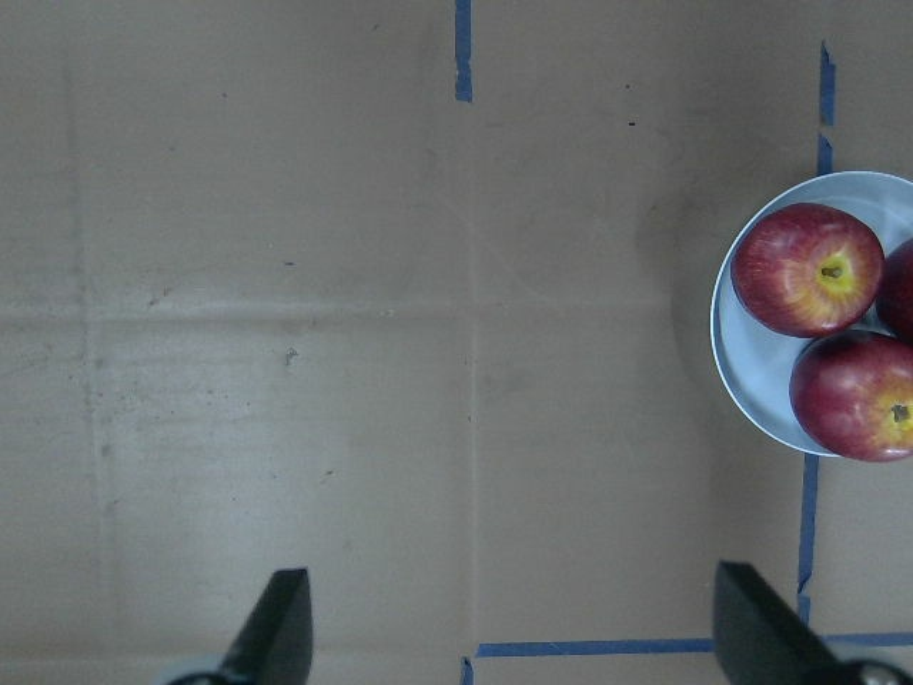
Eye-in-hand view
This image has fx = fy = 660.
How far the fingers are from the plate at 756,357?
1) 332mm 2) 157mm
1
